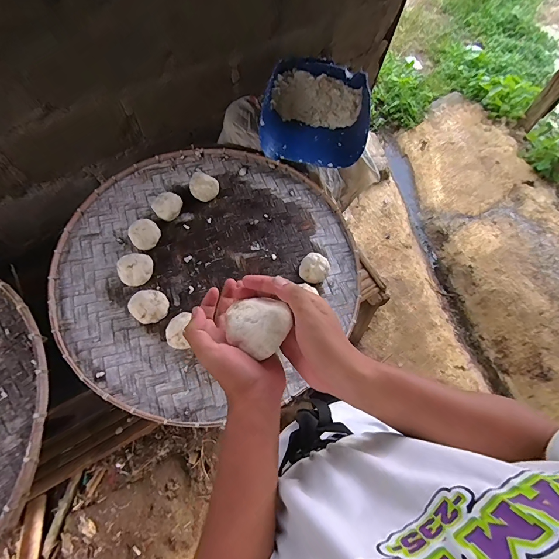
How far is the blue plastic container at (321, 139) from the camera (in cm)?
98.8
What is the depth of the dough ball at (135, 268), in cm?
78.4
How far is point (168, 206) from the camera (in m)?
0.841
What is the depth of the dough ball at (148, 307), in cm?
74.3
